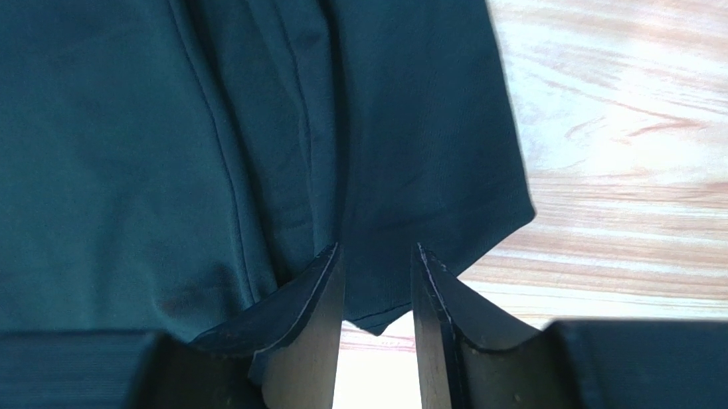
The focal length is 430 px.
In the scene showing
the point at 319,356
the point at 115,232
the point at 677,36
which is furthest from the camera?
the point at 115,232

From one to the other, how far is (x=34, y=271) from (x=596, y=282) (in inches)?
10.09

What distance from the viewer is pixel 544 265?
0.20 m

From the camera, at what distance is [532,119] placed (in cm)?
17.3

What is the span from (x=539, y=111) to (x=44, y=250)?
21.8cm

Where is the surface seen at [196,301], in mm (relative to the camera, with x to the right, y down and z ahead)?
(-75, 44, 194)

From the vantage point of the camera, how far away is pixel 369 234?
18.7cm

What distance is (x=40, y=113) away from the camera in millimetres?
168

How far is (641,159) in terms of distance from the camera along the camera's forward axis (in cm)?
17.9

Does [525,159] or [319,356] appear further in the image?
[525,159]

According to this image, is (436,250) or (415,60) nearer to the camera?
(415,60)

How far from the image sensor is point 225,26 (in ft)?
0.52

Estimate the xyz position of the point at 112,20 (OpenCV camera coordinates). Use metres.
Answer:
(-0.090, -0.067, 0.156)

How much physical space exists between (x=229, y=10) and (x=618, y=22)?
0.480 feet

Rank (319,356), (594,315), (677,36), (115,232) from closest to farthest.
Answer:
(319,356) → (677,36) → (115,232) → (594,315)

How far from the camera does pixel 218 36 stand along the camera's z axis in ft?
0.52

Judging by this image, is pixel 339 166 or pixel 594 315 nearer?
pixel 339 166

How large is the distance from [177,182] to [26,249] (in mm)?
75

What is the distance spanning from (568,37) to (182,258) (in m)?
0.18

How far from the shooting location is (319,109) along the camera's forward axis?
0.549 ft

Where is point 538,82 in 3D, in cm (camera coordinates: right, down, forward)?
(6.9, -4.8, 16.7)

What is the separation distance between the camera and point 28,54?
160 mm

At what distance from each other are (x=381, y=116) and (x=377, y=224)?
0.05 m
